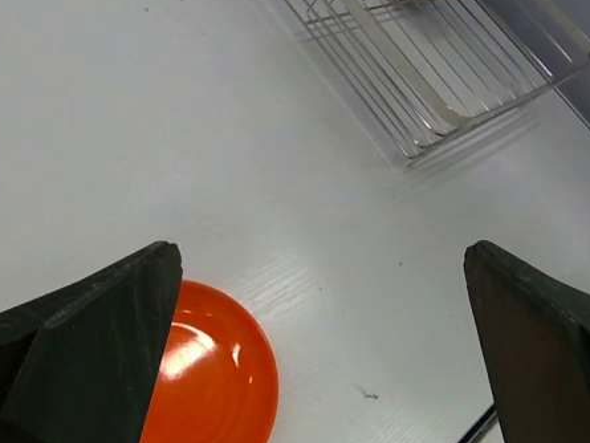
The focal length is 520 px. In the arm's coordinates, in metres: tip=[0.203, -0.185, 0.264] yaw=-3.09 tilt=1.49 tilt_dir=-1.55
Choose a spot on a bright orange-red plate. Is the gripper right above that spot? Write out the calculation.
Bright orange-red plate: pixel (214, 401)
Spot straight below the gripper: (188, 413)
Gap right in the picture ≈ 0.016 m
Gap up in the picture ≈ 0.009 m
Picture right, in the arm's axes = (cos(yaw), sin(yaw)) = (cos(-3.09), sin(-3.09)) = (-0.999, -0.052)
Picture up, in the arm's axes = (-sin(yaw), cos(yaw)) = (0.052, -0.999)
Move = gap right * picture right + gap up * picture up = 0.016 * (-0.999, -0.052) + 0.009 * (0.052, -0.999) = (-0.016, -0.010) m
Target = tip + move = (0.203, -0.185) + (-0.016, -0.010) = (0.187, -0.195) m
Distance to move = sqrt((-0.016)^2 + (-0.010)^2) = 0.019 m
Lined up (within 0.02 m)? 0.019 < 0.02, so yes
